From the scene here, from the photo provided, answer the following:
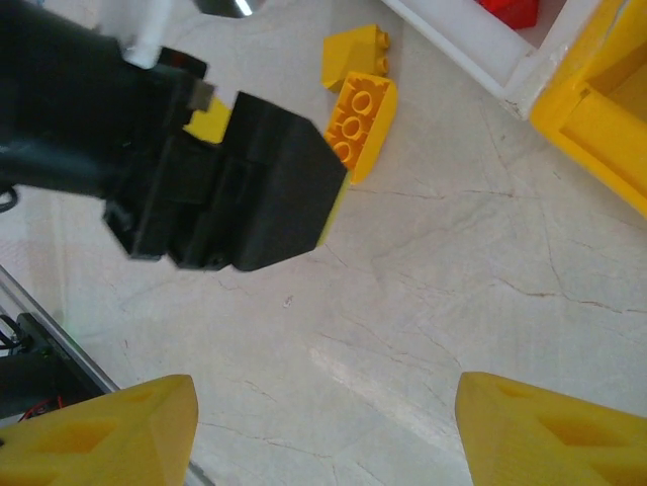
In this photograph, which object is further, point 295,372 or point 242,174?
point 295,372

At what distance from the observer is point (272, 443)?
28.6 centimetres

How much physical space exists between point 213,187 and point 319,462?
0.704 ft

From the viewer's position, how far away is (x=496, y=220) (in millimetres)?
215

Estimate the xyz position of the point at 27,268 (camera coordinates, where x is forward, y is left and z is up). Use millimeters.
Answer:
(504, 373, -31)

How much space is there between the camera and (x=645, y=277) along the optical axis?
0.591 feet

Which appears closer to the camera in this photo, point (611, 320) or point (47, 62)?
point (47, 62)

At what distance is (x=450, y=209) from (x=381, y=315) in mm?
76

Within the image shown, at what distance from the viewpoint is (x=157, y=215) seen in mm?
122

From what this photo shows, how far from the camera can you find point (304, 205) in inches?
5.92

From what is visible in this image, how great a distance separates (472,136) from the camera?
224 millimetres

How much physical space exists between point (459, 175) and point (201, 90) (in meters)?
0.158

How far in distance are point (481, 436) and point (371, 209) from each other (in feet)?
0.609

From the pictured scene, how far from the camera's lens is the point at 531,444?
62mm

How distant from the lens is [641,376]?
17.9cm

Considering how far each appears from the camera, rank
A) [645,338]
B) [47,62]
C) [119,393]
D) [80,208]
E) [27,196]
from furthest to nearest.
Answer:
[27,196]
[80,208]
[645,338]
[47,62]
[119,393]

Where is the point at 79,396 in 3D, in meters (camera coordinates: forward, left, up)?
(0.407, 0.248, -0.157)
